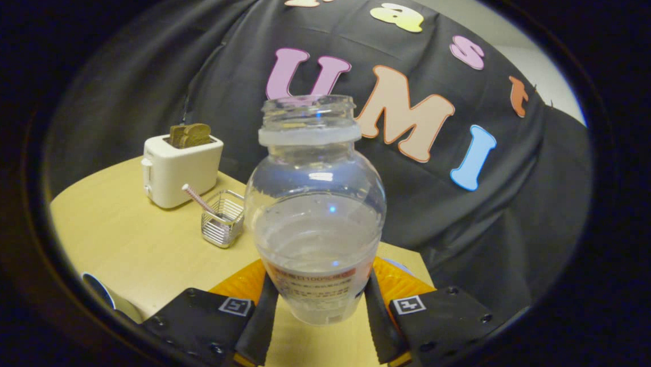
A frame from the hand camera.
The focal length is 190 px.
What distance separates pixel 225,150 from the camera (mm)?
724 mm

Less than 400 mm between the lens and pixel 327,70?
no

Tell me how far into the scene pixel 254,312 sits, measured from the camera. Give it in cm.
6.3 cm

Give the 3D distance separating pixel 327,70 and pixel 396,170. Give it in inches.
19.1 in

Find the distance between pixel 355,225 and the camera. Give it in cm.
7.3 cm

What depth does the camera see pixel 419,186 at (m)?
0.638 m

